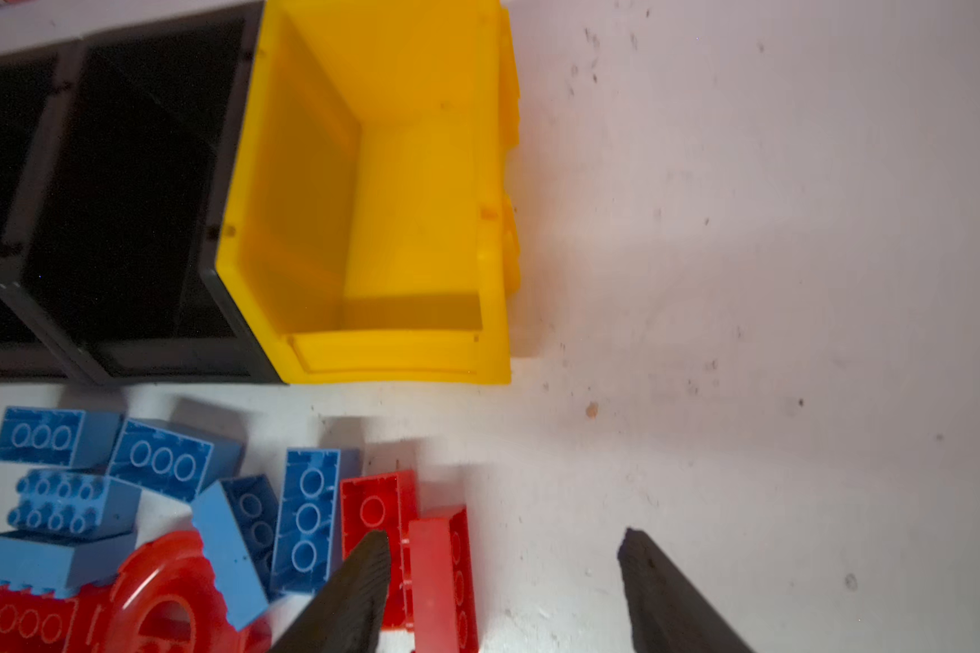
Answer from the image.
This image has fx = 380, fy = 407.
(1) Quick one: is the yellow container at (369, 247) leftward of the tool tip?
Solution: Yes.
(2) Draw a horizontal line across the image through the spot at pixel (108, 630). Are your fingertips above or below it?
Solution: Above.
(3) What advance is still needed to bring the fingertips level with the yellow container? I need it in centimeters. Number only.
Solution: 17.6
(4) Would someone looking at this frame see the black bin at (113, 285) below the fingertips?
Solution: No.
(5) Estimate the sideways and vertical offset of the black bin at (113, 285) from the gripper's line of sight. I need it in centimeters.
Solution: 22.4 to the left; 1.3 up
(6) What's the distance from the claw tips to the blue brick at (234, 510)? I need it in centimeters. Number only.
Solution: 17.3
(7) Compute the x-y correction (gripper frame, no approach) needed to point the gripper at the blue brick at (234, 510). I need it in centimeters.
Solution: 13.5 to the left; 7.6 down
